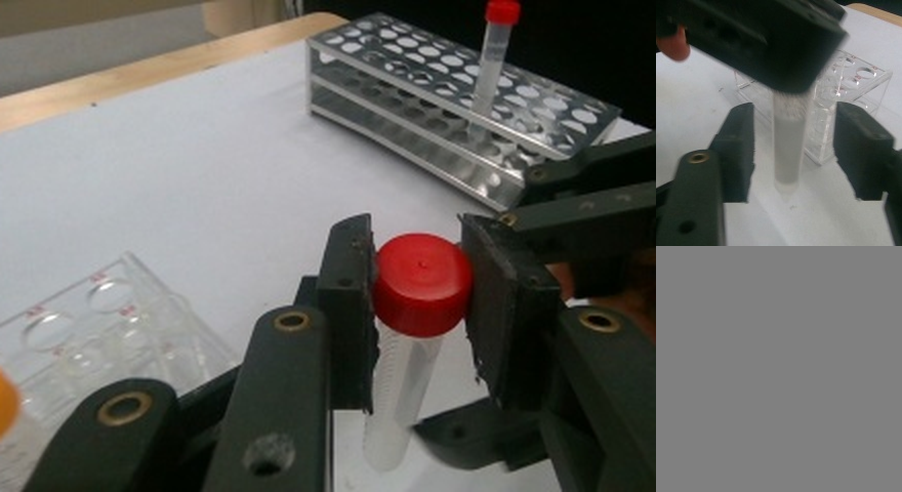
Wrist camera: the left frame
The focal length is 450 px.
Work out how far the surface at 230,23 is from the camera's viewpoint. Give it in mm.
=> 2024 millimeters
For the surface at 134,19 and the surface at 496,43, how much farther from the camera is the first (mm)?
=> 1898 millimeters
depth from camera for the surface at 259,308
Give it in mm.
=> 274 millimeters
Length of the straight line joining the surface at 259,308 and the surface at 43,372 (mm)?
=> 122 millimeters
